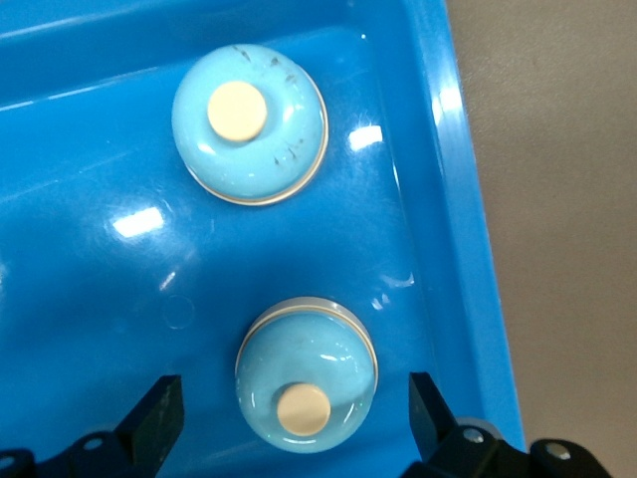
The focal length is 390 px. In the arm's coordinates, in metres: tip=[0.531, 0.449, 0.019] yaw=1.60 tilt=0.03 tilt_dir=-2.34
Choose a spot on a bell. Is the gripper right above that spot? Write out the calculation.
Bell: pixel (308, 376)
Going straight down, the gripper lands at: (295, 380)
Error right in the image ≈ 0.006 m
Error up in the image ≈ 0.009 m
Image right, in the arm's axes = (cos(yaw), sin(yaw)) = (cos(1.60), sin(1.60)) = (-0.029, 1.000)
Image up, in the arm's axes = (-sin(yaw), cos(yaw)) = (-1.000, -0.029)
Move = error right * image right + error up * image up = 0.006 * (-0.029, 1.000) + 0.009 * (-1.000, -0.029) = (-0.009, 0.006) m
Target = tip + move = (0.531, 0.449) + (-0.009, 0.006) = (0.522, 0.455) m
Length of the move = sqrt((-0.009)^2 + 0.006^2) = 0.011 m
Lined up (within 0.02 m)? 0.011 < 0.02, so yes
